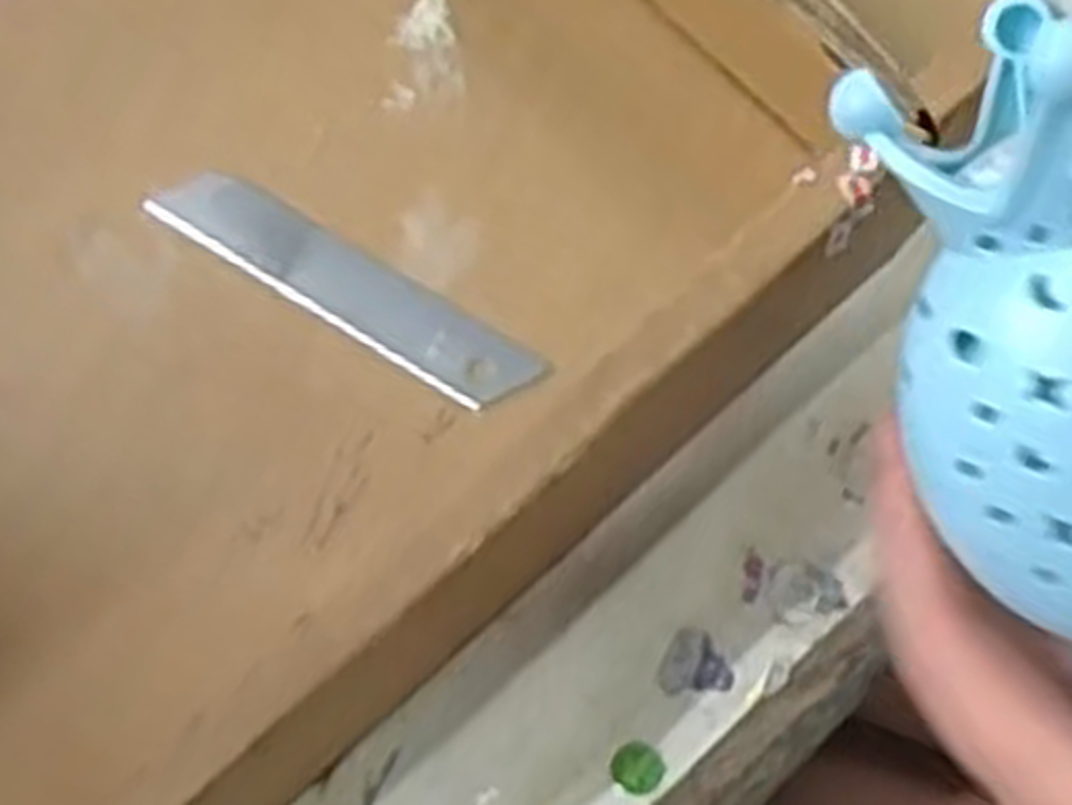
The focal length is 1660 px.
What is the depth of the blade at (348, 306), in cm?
38.0
